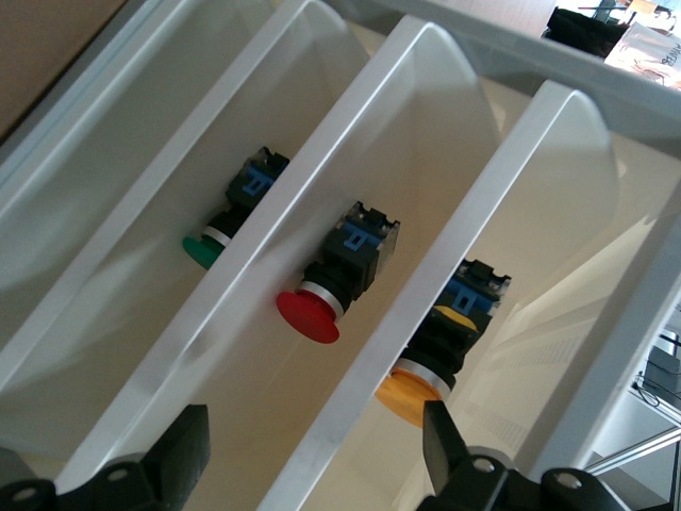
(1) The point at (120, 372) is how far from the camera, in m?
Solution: 0.235 metres
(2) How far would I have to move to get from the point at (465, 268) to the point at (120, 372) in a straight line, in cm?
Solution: 20.0 centimetres
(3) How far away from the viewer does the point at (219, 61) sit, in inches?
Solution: 9.7 inches
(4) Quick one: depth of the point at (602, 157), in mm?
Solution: 177 millimetres
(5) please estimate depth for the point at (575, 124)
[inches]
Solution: 6.8 inches
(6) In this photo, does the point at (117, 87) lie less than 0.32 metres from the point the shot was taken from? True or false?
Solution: true
